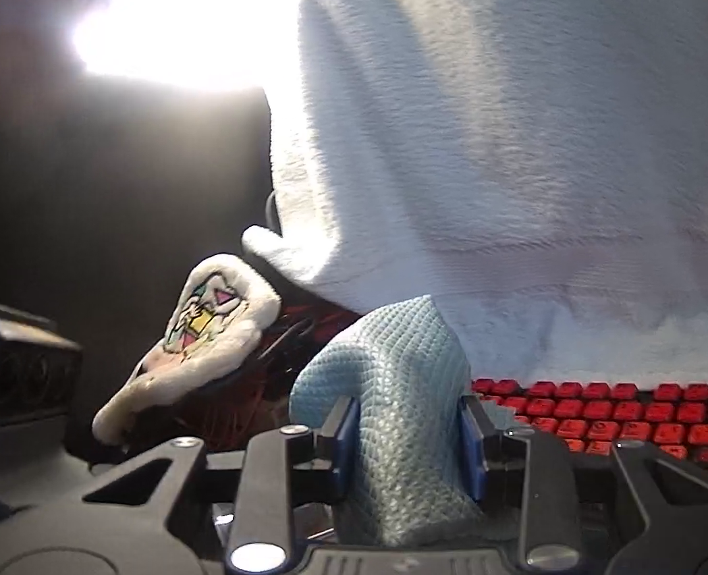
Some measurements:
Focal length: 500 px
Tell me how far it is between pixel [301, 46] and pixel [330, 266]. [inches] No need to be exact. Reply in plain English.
Pixel [301, 46] and pixel [330, 266] sit about 7 inches from each other.
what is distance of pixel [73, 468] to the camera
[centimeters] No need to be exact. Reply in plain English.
The distance between the lens and pixel [73, 468] is 18 centimeters.
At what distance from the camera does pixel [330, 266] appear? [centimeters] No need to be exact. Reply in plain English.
The z-distance from the camera to pixel [330, 266] is 36 centimeters.
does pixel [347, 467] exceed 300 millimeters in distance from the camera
No.
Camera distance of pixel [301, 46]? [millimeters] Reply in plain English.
Measured from the camera, pixel [301, 46] is 358 millimeters away.
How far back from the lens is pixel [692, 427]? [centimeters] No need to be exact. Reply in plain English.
In this image, the depth of pixel [692, 427] is roughly 20 centimeters.
